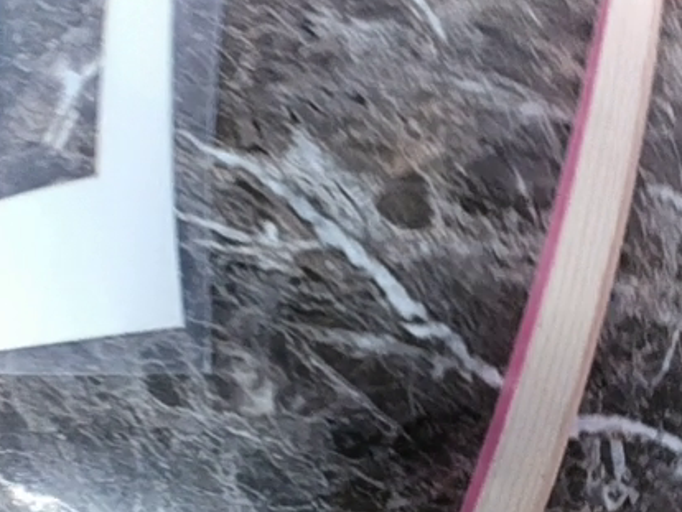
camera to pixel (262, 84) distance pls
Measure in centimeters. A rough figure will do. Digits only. 17
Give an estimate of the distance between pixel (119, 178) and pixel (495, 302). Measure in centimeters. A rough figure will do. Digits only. 12
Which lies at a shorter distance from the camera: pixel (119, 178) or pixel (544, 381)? pixel (544, 381)
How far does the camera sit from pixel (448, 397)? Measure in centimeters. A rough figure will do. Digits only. 14
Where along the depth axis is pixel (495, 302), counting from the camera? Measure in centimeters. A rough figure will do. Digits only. 15
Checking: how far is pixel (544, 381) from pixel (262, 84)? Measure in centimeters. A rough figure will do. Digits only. 12
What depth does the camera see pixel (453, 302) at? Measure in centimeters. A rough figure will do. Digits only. 15
